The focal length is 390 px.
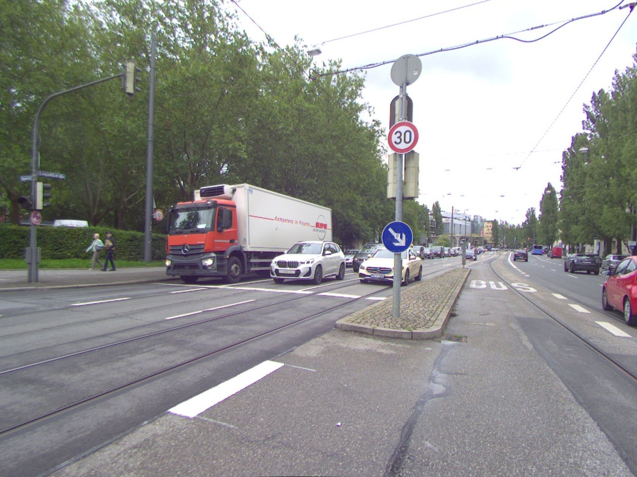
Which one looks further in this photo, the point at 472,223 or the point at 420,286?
the point at 420,286

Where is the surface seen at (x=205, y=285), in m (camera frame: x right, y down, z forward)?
(-3.49, 1.40, 11.90)

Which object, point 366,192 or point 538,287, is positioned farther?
point 366,192

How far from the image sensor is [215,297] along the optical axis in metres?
9.28

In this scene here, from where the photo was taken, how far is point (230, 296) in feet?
31.3

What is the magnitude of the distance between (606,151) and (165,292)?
65295 mm

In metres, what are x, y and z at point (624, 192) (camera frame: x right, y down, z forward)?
(36.68, -5.29, 48.89)

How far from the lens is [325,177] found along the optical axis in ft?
129

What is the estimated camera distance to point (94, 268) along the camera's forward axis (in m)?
15.8

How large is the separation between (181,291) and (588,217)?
76.0 meters

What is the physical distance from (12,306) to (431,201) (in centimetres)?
838

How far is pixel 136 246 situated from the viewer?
2229 cm

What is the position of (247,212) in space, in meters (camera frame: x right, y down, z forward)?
(-2.83, -1.00, 15.54)

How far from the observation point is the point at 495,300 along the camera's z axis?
11.0 meters

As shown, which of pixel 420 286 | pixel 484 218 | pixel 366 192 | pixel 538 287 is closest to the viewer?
pixel 484 218

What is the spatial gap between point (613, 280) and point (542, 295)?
276 cm

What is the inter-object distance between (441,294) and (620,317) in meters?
3.78

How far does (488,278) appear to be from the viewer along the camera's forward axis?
58.6 feet

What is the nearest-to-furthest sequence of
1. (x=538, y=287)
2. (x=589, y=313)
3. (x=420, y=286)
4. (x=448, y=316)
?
(x=448, y=316), (x=589, y=313), (x=420, y=286), (x=538, y=287)

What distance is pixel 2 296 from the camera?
8664 millimetres

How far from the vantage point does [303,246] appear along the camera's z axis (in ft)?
55.3

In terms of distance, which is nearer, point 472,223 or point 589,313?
point 472,223

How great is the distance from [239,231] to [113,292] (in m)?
6.40
